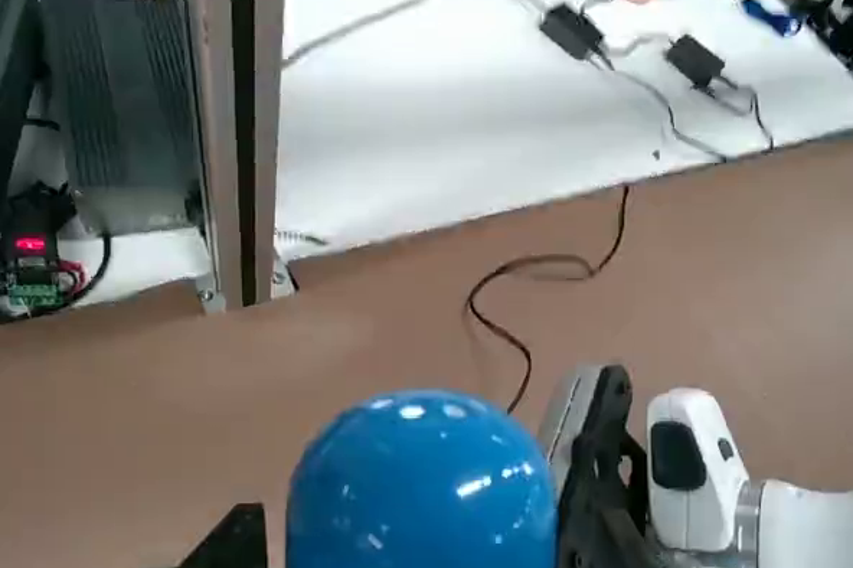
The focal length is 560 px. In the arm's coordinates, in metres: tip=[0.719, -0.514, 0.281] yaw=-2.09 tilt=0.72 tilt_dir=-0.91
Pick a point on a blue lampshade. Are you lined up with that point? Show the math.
Blue lampshade: pixel (420, 542)
Spot straight below the gripper: (434, 513)
Gap right in the picture: about -0.014 m
Gap up in the picture: about -0.015 m
Picture right, in the arm's axes = (cos(yaw), sin(yaw)) = (cos(-2.09), sin(-2.09)) = (-0.496, -0.868)
Picture up, in the arm's axes = (-sin(yaw), cos(yaw)) = (0.868, -0.496)
Move = gap right * picture right + gap up * picture up = -0.014 * (-0.496, -0.868) + (-0.015) * (0.868, -0.496) = (-0.006, 0.020) m
Goal = tip + move = (0.719, -0.514) + (-0.006, 0.020) = (0.713, -0.494) m
Distance to move = sqrt((-0.006)^2 + 0.020^2) = 0.021 m
Lined up (within 0.02 m)? 0.021 >= 0.02, so no
